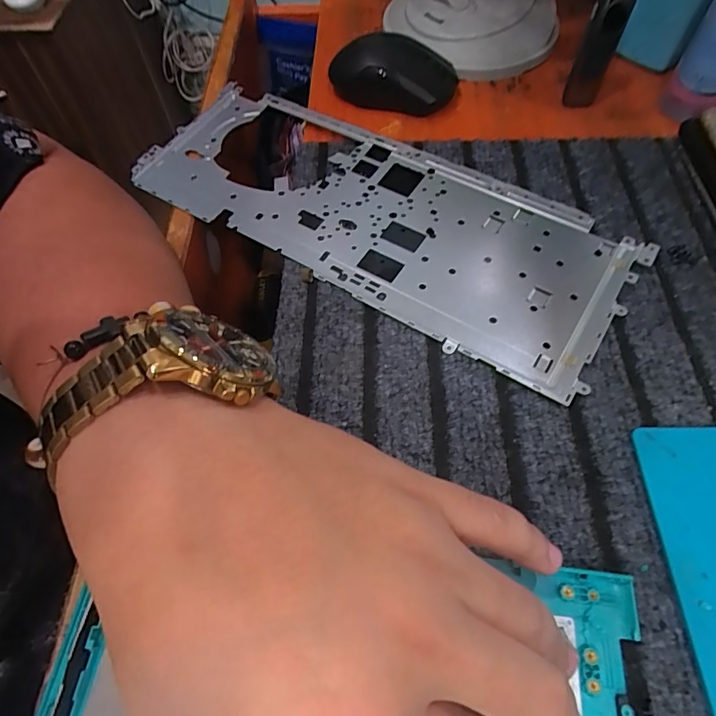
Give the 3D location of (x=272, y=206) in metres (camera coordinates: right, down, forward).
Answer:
(-0.059, -0.105, 0.323)

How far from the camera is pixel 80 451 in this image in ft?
0.410

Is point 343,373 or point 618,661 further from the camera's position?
point 343,373

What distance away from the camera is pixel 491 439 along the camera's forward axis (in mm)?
235

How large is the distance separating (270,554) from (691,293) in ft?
0.934

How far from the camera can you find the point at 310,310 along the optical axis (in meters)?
0.278

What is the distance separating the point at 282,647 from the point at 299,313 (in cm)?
19.2

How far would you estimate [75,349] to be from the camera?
0.475 feet

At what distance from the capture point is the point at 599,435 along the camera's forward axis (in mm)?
234

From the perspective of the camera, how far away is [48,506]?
0.244 metres

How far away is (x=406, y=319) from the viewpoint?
26.9 centimetres

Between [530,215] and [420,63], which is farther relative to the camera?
[420,63]

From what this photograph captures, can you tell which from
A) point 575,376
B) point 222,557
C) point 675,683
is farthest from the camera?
point 575,376

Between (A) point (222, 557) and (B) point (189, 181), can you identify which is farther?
(B) point (189, 181)

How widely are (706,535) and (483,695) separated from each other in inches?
5.75

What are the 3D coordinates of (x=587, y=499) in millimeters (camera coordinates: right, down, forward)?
(108, 67, 219)

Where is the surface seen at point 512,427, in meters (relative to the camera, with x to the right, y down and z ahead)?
(0.079, 0.035, 0.237)

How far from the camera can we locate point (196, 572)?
114 millimetres

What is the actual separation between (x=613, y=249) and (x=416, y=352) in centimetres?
14.0

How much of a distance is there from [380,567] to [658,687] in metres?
0.146

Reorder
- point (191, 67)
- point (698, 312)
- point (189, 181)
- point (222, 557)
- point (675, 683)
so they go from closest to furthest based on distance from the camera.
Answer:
1. point (222, 557)
2. point (675, 683)
3. point (698, 312)
4. point (189, 181)
5. point (191, 67)

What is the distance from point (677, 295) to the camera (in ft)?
0.905

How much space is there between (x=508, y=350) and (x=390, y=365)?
65 millimetres
